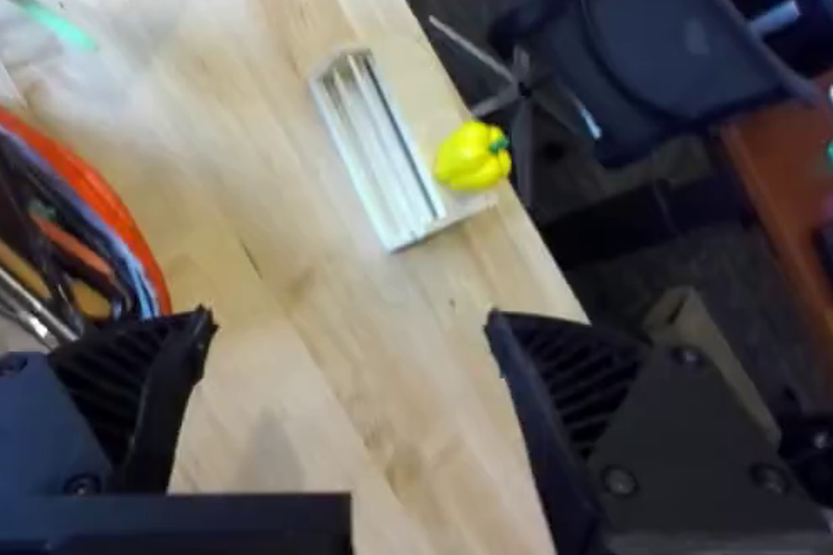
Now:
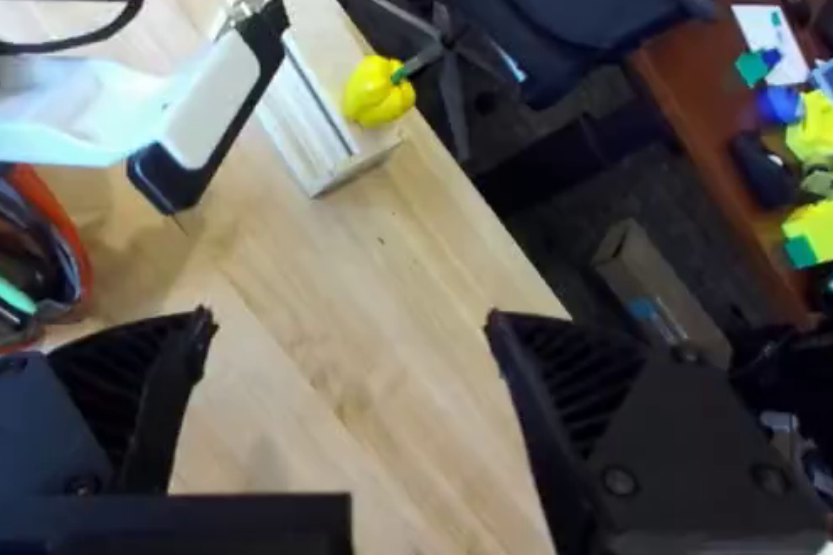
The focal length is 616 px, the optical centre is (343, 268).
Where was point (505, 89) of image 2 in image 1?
[577, 142]
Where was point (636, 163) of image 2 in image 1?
[702, 231]
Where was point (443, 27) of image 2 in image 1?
[521, 75]
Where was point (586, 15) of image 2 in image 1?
[676, 82]
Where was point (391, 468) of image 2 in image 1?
[434, 543]
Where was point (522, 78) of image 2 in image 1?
[598, 135]
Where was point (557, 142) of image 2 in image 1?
[627, 203]
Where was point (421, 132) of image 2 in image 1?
[506, 197]
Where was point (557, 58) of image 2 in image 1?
[638, 120]
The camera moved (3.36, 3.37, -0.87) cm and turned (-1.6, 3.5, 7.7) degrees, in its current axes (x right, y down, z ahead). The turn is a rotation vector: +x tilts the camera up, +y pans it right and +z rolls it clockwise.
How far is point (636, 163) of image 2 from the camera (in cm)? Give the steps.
In image 1: (702, 231)
Lens distortion: small
Corrected for the turn = (702, 231) rotated by (1.6, -3.5, -7.7) degrees = (645, 171)
Shift in x = 645 - 636 = 9 px, too small to triangulate
Estimated depth ~ 259.0 cm
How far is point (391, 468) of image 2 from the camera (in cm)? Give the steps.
In image 1: (434, 543)
Lens distortion: small
Corrected for the turn = (434, 543) rotated by (1.6, -3.5, -7.7) degrees = (429, 509)
Shift in y = 509 - 468 = 41 px
Pixels from centre = 509 - 268 = 241 px
Depth = (focal length * move down - pixels from centre * move ahead) / shift = (616 * 3.37 - 241 * (-0.87)) / 41 = (2075.92 - (-209.67)) / 41 = 2285.59 / 41 = 55.7 cm
